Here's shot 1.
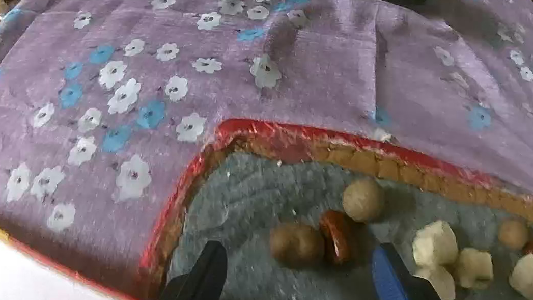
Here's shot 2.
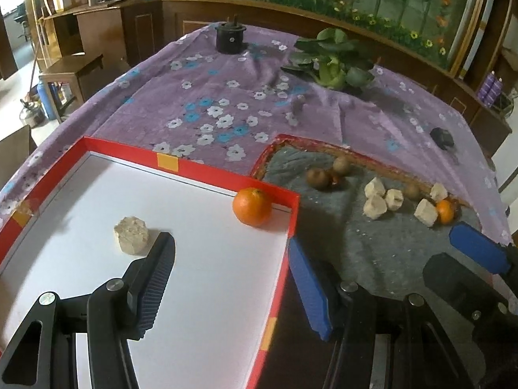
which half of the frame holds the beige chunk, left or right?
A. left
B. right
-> A. left
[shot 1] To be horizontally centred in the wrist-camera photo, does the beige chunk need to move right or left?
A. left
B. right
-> A. left
